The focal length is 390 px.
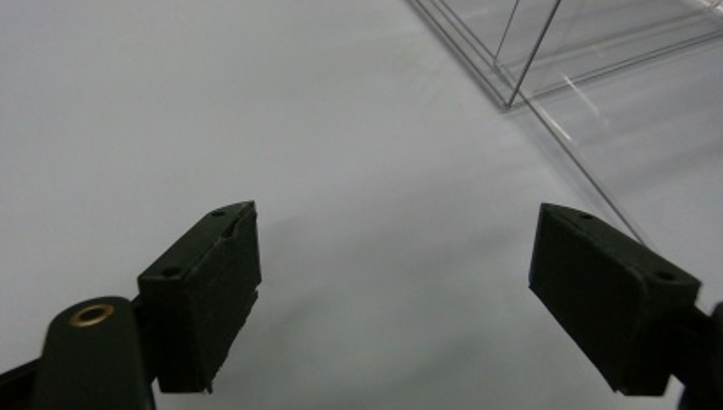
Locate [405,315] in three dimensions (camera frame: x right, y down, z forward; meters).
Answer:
(0.014, 0.034, 0.120)

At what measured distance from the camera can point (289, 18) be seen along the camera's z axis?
19.2cm

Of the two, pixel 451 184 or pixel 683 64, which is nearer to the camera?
pixel 451 184

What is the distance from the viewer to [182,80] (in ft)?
0.552

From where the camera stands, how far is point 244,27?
0.188 m

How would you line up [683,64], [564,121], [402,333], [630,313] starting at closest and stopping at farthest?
1. [630,313]
2. [402,333]
3. [564,121]
4. [683,64]

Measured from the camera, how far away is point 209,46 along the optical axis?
0.180 metres

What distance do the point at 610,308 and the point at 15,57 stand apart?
0.244m

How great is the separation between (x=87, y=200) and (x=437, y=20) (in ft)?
0.571

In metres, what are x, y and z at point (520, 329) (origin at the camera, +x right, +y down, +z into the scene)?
(0.049, 0.038, 0.118)

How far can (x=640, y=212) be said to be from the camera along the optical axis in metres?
0.142

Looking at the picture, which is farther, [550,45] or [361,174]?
[550,45]

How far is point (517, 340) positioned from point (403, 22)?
156 millimetres

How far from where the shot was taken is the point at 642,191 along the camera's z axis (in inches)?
5.76

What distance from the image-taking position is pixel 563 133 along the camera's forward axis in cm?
16.0

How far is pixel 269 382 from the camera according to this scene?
0.109m

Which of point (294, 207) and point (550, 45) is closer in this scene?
point (294, 207)

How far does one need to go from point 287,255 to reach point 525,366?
0.081 metres

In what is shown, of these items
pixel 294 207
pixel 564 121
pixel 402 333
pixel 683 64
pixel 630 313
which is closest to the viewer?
pixel 630 313

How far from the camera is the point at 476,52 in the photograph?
0.601 feet

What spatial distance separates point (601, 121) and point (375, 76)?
100 mm

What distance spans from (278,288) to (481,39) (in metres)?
0.152

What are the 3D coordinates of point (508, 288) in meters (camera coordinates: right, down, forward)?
(0.048, 0.027, 0.125)
